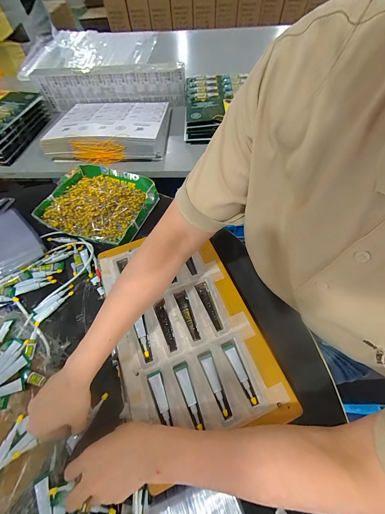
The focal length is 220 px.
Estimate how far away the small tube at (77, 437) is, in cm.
33.3
